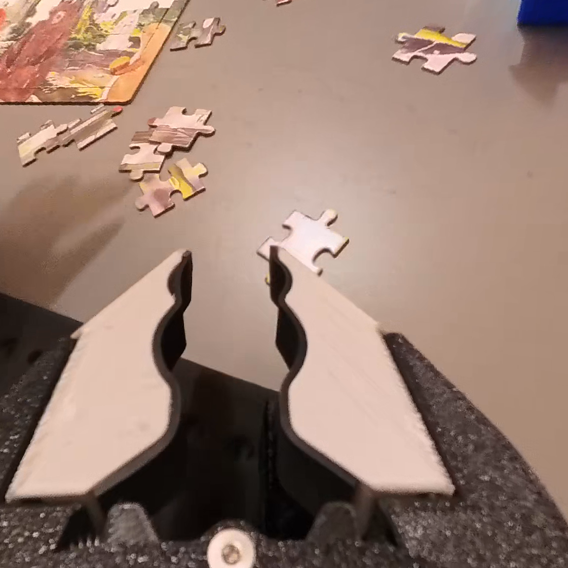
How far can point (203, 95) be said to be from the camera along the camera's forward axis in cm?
27.7

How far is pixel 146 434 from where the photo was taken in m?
0.07

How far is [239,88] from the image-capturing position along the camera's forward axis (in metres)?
0.27

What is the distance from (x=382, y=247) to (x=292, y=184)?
63 millimetres

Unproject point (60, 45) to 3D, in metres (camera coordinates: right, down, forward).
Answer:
(-0.197, -0.210, 0.344)

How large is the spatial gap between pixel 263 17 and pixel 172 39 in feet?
0.24

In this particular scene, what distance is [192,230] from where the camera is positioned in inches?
8.79

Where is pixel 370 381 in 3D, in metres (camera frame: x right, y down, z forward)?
(0.017, 0.020, 0.084)

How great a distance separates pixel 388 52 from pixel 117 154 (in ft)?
0.60

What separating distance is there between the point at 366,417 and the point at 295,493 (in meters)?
0.02

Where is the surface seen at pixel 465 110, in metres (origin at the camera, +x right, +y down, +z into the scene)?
(0.093, -0.091, 0.229)

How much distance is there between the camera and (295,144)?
0.24 metres

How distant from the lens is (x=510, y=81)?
233 millimetres

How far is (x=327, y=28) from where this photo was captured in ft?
0.93

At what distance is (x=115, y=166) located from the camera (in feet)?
0.85

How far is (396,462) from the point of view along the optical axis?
0.07 m
